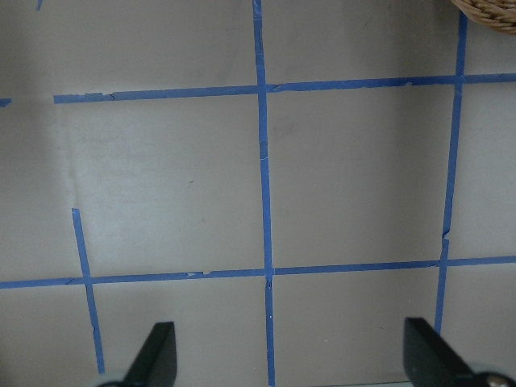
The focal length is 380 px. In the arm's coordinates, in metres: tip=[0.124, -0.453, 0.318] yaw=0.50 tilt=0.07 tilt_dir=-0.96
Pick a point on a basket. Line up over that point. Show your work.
Basket: at (495, 14)
Spot straight below the gripper: (267, 192)
Offset right in the image ~ 0.222 m
Offset up in the image ~ 0.185 m
Image right, in the arm's axes = (cos(yaw), sin(yaw)) = (cos(0.50), sin(0.50)) = (0.878, 0.479)
Image up, in the arm's axes = (-sin(yaw), cos(yaw)) = (-0.479, 0.878)
Move = offset right * image right + offset up * image up = 0.222 * (0.878, 0.479) + 0.185 * (-0.479, 0.878) = (0.106, 0.269) m
New position = tip + move = (0.124, -0.453) + (0.106, 0.269) = (0.230, -0.184) m
Length of the move = sqrt(0.106**2 + 0.269**2) = 0.289 m
Lined up before moving (within 0.02 m)? 0.289 >= 0.02, so no
